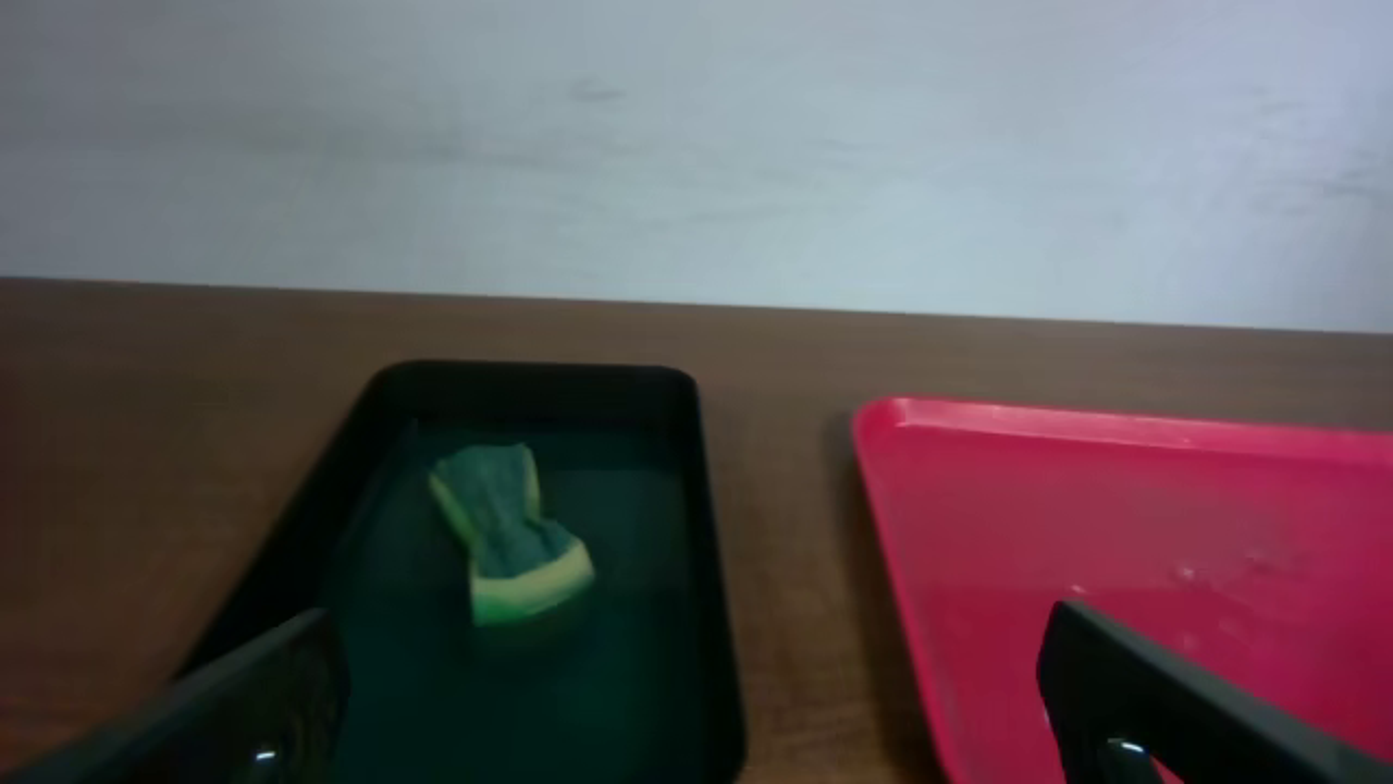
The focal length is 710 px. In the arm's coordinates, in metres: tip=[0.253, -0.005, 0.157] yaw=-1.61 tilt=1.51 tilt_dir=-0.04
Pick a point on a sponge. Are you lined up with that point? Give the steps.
Sponge: at (529, 558)
Going straight down, the gripper lands: below the image
Error right in the image ≈ -0.064 m
Error up in the image ≈ 0.165 m
Image right, in the arm's axes = (cos(yaw), sin(yaw)) = (cos(-1.61), sin(-1.61)) = (-0.039, -0.999)
Image up, in the arm's axes = (-sin(yaw), cos(yaw)) = (0.999, -0.039)
Move = error right × image right + error up × image up = -0.064 × (-0.039, -0.999) + 0.165 × (0.999, -0.039) = (0.167, 0.058) m
Target = tip + move = (0.253, -0.005) + (0.167, 0.058) = (0.420, 0.053) m
Length of the move = √(0.167² + 0.058²) = 0.177 m
Lined up (within 0.02 m)? 0.177 ≥ 0.02, so no
